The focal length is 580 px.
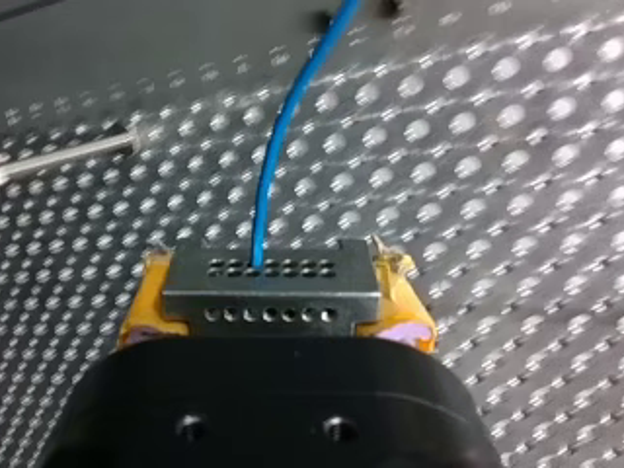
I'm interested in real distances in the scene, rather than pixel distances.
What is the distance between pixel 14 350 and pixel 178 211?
0.20m

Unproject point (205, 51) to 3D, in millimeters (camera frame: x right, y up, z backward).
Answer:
(-54, 93, -296)

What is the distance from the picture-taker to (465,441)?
0.242 ft

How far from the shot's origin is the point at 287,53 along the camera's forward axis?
0.931ft

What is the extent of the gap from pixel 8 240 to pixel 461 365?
300 millimetres

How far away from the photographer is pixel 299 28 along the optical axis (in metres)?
0.28

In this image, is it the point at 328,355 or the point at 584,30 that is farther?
the point at 584,30

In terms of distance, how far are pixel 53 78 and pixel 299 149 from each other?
0.15 meters

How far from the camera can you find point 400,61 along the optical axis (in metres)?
0.27

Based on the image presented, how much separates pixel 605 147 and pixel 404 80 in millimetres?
88

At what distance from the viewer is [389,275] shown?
127 millimetres

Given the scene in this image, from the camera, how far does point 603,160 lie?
257 mm

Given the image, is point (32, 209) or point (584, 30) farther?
point (32, 209)

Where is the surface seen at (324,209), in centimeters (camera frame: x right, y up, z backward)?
(0.7, 1.3, -30.4)

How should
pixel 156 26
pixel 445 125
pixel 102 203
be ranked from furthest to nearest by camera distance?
pixel 102 203 → pixel 156 26 → pixel 445 125

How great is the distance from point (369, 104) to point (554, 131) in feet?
0.27

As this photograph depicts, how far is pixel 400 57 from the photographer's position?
0.27m

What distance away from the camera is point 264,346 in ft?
0.28

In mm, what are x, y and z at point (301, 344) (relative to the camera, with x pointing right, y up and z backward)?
(-2, -16, -86)

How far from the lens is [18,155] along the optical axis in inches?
14.11

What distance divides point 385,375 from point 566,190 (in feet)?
0.70

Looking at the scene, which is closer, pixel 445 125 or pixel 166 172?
pixel 445 125

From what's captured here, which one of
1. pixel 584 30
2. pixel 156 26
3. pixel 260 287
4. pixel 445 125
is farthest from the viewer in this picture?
pixel 156 26
